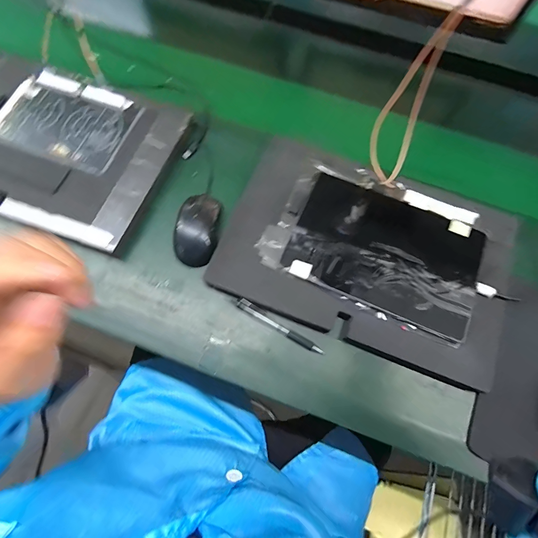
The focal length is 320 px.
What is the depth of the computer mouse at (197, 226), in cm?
47.2
